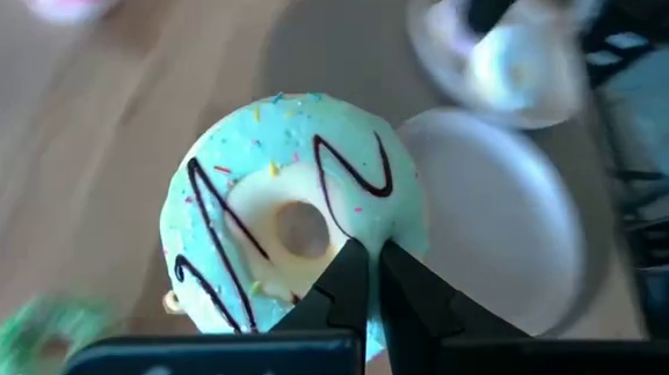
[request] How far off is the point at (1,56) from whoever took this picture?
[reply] The depth is 0.242 metres.
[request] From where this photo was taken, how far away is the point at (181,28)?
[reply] I'd estimate 0.299 metres.
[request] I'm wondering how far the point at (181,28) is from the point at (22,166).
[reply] That's roughly 0.150 metres.
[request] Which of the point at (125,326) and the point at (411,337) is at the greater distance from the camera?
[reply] I think the point at (125,326).
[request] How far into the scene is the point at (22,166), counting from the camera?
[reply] 0.219 metres from the camera.
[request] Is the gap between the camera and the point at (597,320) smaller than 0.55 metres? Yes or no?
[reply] yes
